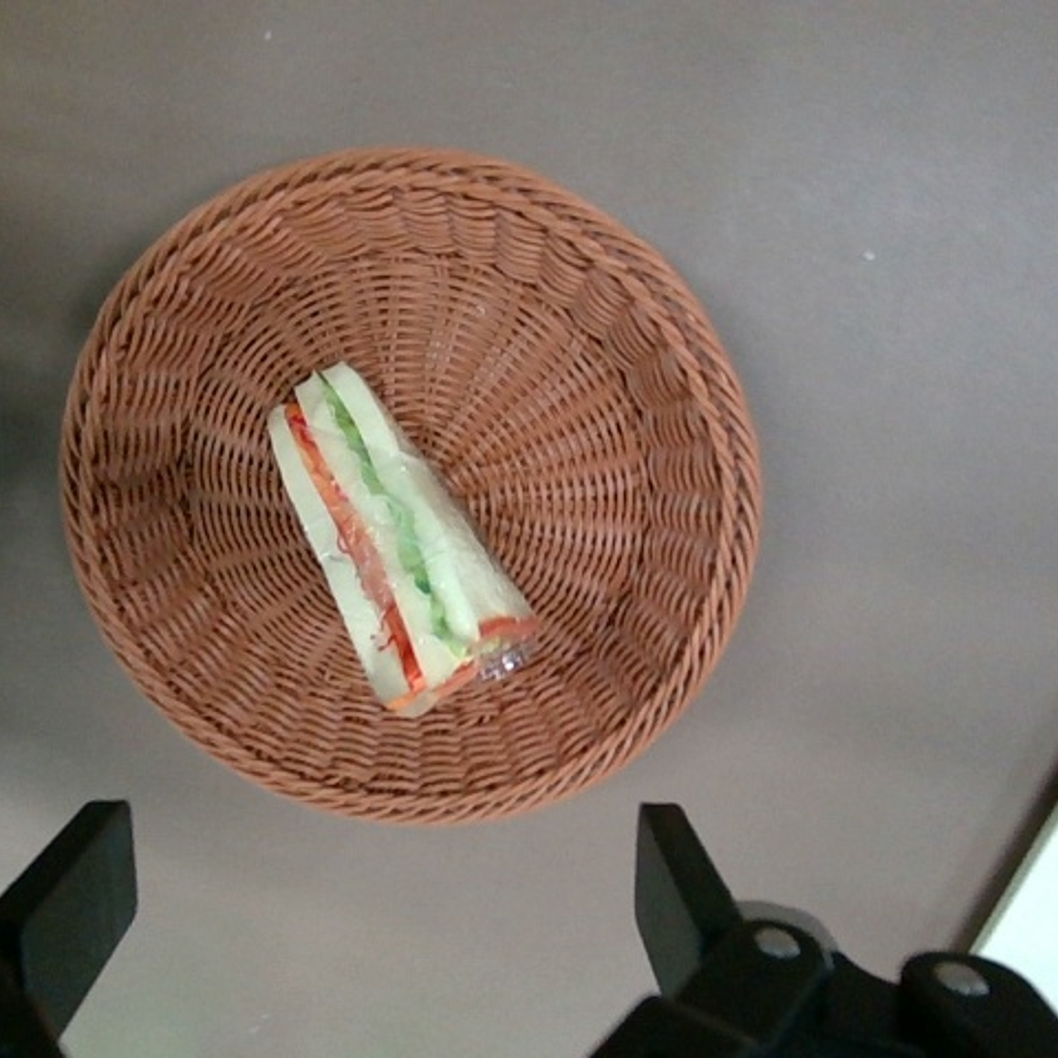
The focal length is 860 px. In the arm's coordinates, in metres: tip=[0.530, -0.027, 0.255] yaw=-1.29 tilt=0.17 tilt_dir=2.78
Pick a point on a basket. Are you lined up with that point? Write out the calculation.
Basket: pixel (164, 331)
Spot straight below the gripper: (463, 551)
Offset right in the picture ≈ -0.129 m
Offset up in the picture ≈ 0.078 m
Picture right, in the arm's axes = (cos(yaw), sin(yaw)) = (cos(-1.29), sin(-1.29)) = (0.277, -0.961)
Picture up, in the arm's axes = (-sin(yaw), cos(yaw)) = (0.961, 0.277)
Move = offset right × picture right + offset up × picture up = -0.129 × (0.277, -0.961) + 0.078 × (0.961, 0.277) = (0.039, 0.146) m
New position = tip + move = (0.530, -0.027) + (0.039, 0.146) = (0.569, 0.119) m
Distance to move = √(0.039² + 0.146²) = 0.151 m
Lined up (within 0.02 m)? 0.151 ≥ 0.02, so no
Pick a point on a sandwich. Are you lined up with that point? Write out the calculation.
Sandwich: pixel (395, 541)
Spot straight below the gripper: (463, 551)
Offset right in the picture ≈ -0.026 m
Offset up in the picture ≈ 0.004 m
Picture right, in the arm's axes = (cos(yaw), sin(yaw)) = (cos(-1.29), sin(-1.29)) = (0.277, -0.961)
Picture up, in the arm's axes = (-sin(yaw), cos(yaw)) = (0.961, 0.277)
Move = offset right × picture right + offset up × picture up = -0.026 × (0.277, -0.961) + 0.004 × (0.961, 0.277) = (-0.003, 0.026) m
New position = tip + move = (0.530, -0.027) + (-0.003, 0.026) = (0.527, -0.001) m
Distance to move = √((-0.003)² + 0.026²) = 0.026 m
Lined up (within 0.02 m)? 0.026 ≥ 0.02, so no
